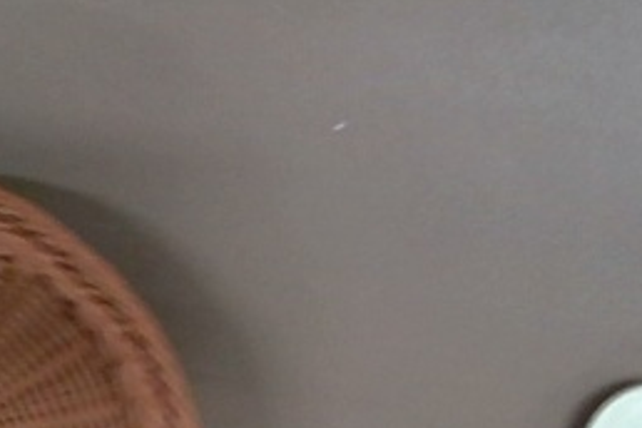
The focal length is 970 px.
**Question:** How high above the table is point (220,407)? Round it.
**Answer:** Approx. 0 cm

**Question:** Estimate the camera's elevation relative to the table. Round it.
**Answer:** Approx. 44 cm

